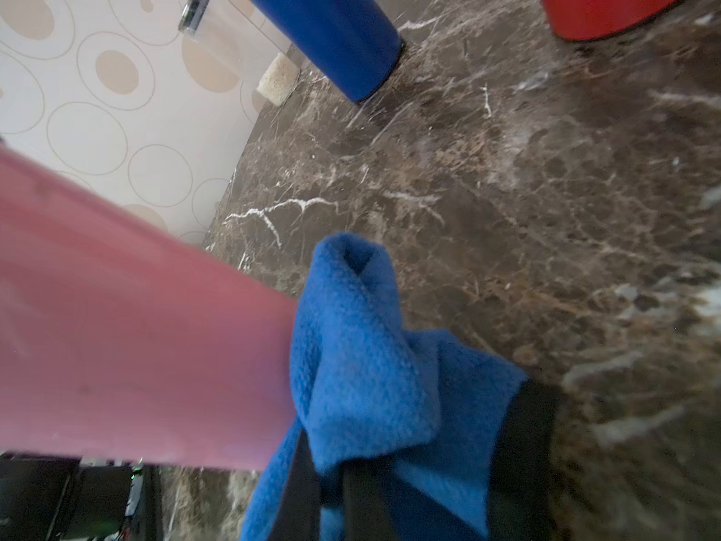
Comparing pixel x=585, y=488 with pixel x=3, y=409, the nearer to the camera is pixel x=3, y=409.
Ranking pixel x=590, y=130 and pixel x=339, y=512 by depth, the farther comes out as pixel x=590, y=130.
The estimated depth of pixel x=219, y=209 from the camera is 52.0 cm.
